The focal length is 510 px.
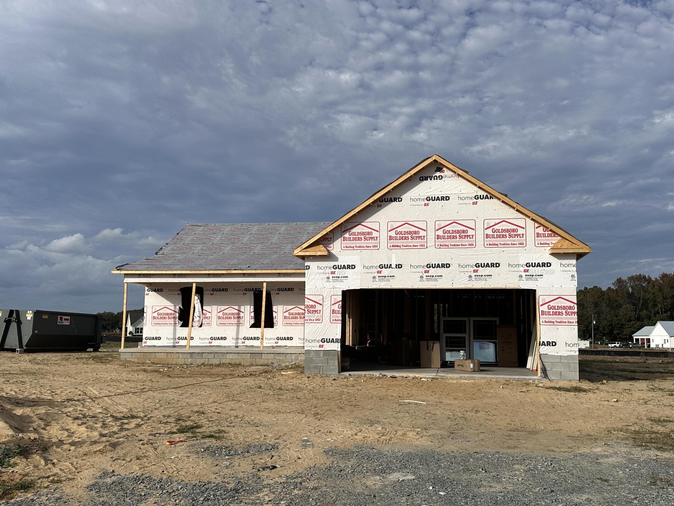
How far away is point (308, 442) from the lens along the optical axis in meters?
7.90

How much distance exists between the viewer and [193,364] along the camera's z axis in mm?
21785

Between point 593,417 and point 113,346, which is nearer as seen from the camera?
point 593,417

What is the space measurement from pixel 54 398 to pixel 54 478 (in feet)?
21.6

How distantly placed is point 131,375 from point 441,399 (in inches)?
418

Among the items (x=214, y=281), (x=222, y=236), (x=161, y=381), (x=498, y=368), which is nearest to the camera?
(x=161, y=381)

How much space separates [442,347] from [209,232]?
14.4 metres

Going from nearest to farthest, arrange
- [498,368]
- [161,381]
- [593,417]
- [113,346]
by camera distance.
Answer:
[593,417], [161,381], [498,368], [113,346]

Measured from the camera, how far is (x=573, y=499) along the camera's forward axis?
519 centimetres

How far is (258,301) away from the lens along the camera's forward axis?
24.1 metres

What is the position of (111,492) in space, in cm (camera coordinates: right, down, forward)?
(-242, 258, 549)

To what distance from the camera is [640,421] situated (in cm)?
982

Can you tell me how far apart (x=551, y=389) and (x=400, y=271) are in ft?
20.2

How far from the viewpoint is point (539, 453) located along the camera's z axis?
729 centimetres

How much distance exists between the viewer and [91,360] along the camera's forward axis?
23.4 m

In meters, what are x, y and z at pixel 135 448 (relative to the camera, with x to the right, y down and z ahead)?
(-2.92, 2.84, 7.41)

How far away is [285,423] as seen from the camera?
9.51 metres

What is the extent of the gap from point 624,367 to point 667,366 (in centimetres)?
333

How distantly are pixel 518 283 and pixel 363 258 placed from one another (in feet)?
17.8

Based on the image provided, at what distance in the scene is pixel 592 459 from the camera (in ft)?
22.5

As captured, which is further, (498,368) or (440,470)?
(498,368)

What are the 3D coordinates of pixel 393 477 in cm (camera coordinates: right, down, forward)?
(69, 271, 604)

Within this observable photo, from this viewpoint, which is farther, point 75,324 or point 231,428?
point 75,324
